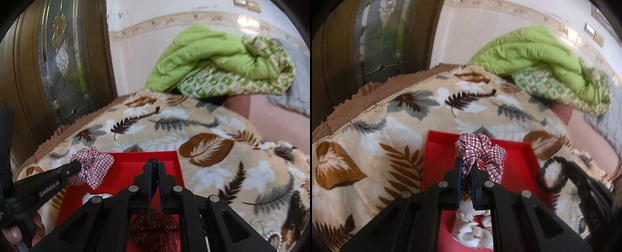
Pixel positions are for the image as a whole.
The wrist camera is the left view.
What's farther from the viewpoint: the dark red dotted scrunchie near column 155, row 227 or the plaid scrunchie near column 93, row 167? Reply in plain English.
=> The plaid scrunchie, it's more distant.
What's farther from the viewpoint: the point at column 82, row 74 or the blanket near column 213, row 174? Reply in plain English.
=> The point at column 82, row 74, it's more distant.
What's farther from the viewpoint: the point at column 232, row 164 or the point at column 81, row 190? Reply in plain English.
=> The point at column 232, row 164, it's more distant.
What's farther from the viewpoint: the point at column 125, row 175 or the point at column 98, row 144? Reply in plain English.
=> The point at column 98, row 144, it's more distant.
